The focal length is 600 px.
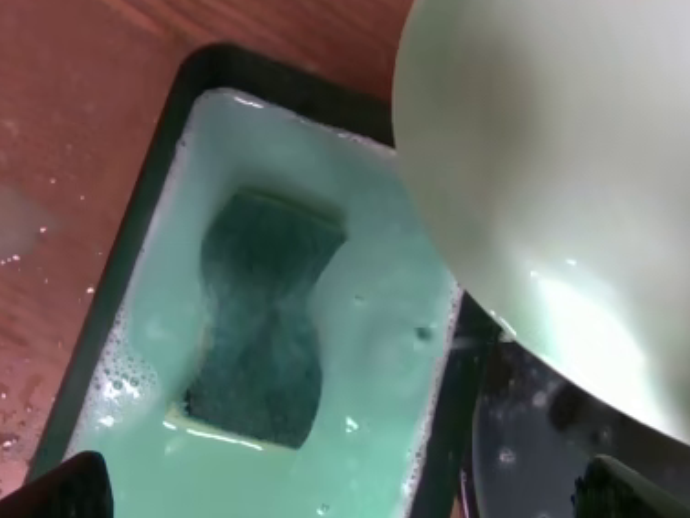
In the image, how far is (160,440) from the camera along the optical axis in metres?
0.284

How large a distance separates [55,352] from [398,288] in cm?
17.6

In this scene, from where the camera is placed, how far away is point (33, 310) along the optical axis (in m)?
0.286

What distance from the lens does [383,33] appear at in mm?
358

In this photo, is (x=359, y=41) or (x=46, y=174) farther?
(x=359, y=41)

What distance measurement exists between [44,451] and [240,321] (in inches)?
4.27

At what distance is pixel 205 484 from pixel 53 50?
0.234m

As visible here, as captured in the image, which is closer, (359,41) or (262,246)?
(262,246)

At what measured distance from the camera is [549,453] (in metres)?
0.333

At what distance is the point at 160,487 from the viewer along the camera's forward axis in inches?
11.03

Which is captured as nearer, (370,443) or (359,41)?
(370,443)

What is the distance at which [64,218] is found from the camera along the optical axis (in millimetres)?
296

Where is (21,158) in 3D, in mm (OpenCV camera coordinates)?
(-161, -50, 296)

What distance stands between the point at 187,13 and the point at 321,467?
0.834 ft

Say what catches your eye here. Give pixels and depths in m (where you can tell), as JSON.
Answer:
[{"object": "dark sponge", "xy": [268, 323], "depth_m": 0.304}, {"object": "held plate", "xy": [670, 167]}, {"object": "teal rectangular tray", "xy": [141, 220], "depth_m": 0.298}]

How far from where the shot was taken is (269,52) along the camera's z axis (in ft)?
1.110

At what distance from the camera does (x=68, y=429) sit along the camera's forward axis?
27.6 cm

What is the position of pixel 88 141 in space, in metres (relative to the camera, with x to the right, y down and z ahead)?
(-0.131, -0.060, 0.306)
